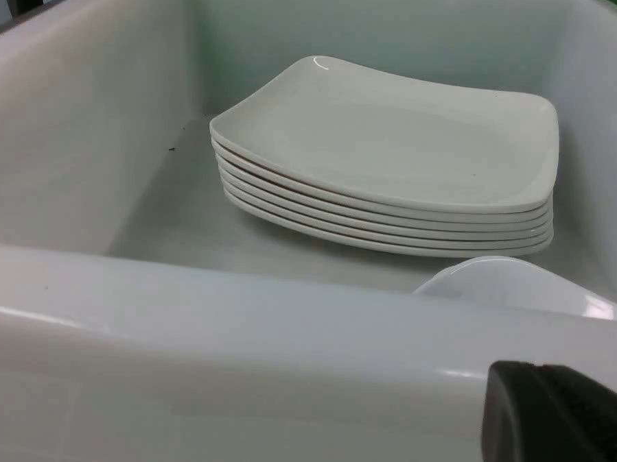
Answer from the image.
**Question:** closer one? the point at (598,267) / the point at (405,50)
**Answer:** Going with the point at (598,267).

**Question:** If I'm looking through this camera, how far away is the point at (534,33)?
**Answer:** That's 57.4 cm.

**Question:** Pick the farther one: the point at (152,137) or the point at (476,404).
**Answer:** Farther: the point at (152,137)

